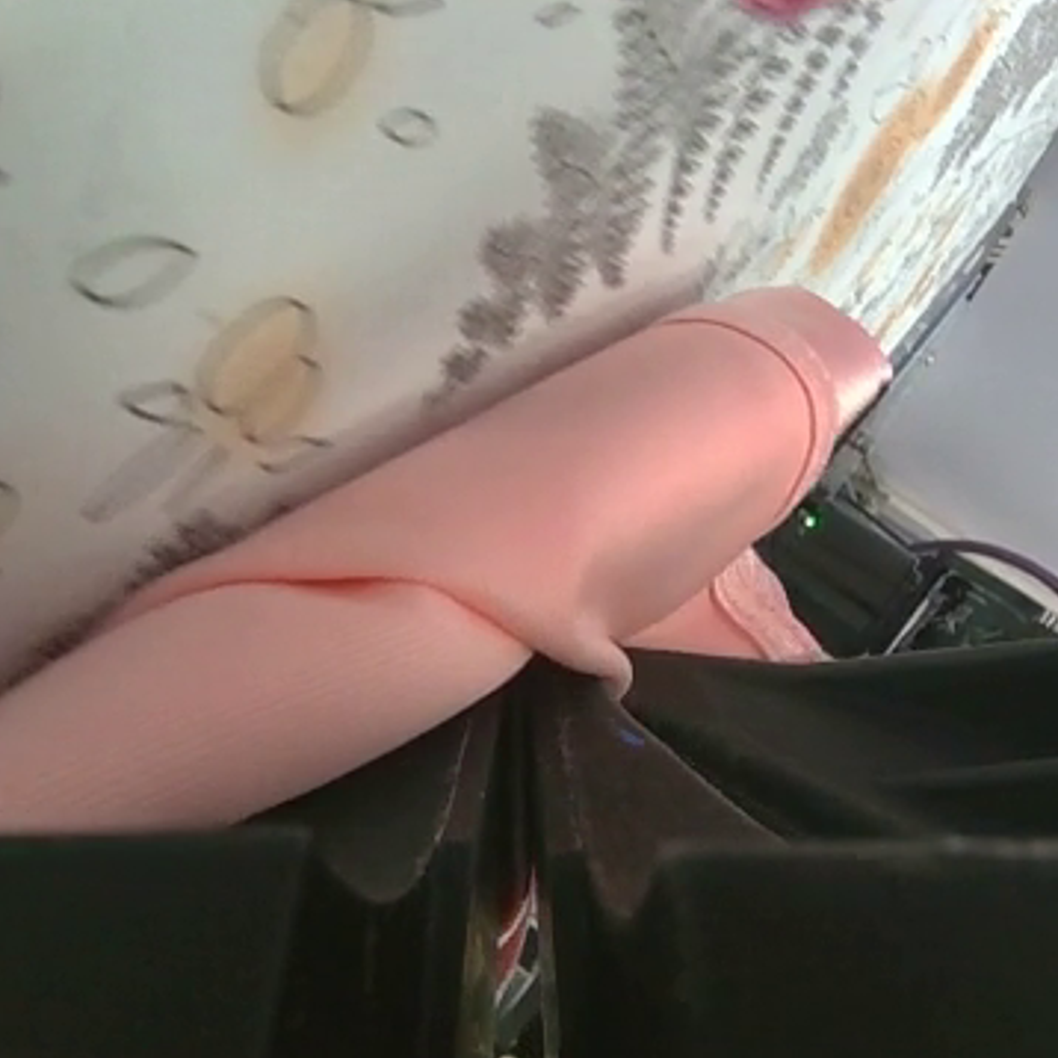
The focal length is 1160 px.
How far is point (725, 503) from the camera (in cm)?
13.8
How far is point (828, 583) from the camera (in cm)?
52.6
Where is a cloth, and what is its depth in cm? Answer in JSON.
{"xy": [565, 518], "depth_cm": 11.8}
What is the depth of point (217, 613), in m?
0.090
